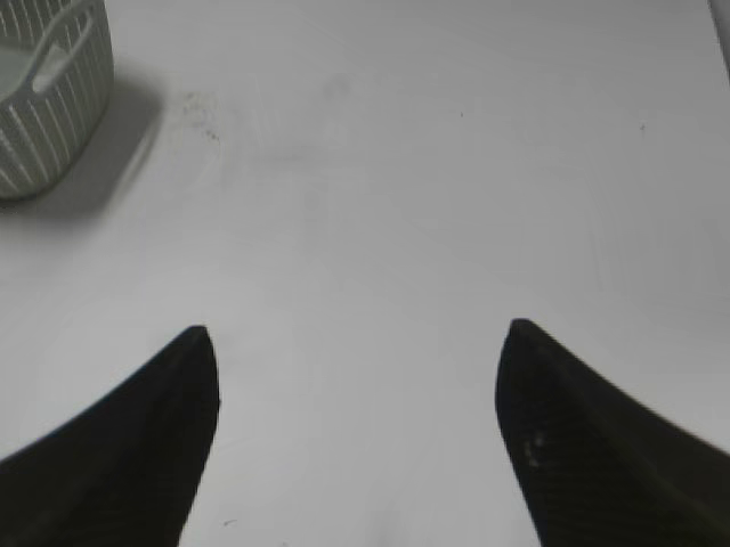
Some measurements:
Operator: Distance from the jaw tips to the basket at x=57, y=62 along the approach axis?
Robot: In the gripper's forward direction, the gap from the tips to the basket at x=57, y=62 measures 26.5 centimetres.
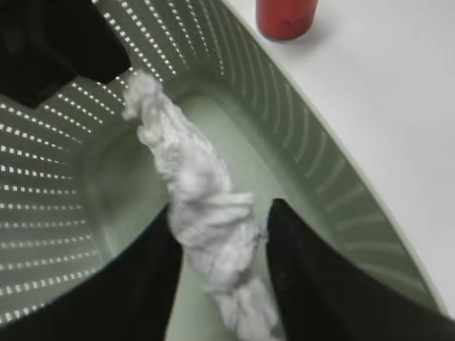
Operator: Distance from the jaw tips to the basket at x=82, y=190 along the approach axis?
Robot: In the gripper's forward direction, the gap from the tips to the basket at x=82, y=190 measures 14.9 centimetres.
